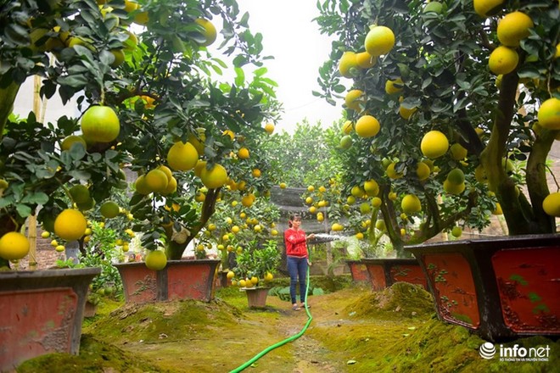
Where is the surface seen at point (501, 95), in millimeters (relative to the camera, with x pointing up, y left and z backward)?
(386, -936, -1689)

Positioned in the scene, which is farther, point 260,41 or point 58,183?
point 260,41

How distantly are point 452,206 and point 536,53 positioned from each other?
3.24 meters

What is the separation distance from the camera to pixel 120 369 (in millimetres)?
1745

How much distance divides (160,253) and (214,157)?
94 cm

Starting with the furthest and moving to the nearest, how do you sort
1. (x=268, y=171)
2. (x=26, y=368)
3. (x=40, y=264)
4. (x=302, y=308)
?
1. (x=40, y=264)
2. (x=302, y=308)
3. (x=268, y=171)
4. (x=26, y=368)

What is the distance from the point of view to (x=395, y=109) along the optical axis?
1822mm

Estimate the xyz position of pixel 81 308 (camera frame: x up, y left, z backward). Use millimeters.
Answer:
(-527, 857, -1725)

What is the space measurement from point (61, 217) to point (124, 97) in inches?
22.9

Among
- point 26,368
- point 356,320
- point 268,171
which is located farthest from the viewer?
point 268,171

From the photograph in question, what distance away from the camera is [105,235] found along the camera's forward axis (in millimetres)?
5688

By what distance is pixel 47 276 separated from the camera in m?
1.52

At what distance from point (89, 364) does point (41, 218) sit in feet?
2.10

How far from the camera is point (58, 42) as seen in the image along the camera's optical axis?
1.52 m

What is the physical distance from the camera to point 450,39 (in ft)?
5.43

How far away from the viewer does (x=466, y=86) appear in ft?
4.97

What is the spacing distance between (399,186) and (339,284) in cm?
627

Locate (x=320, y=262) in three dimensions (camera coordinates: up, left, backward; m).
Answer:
(-1.96, -1.04, -10.30)

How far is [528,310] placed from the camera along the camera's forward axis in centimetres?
146

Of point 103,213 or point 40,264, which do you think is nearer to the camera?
point 103,213

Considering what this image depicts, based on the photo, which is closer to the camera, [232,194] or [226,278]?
[232,194]

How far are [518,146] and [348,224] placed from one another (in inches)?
231

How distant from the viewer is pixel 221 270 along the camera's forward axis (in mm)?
8477
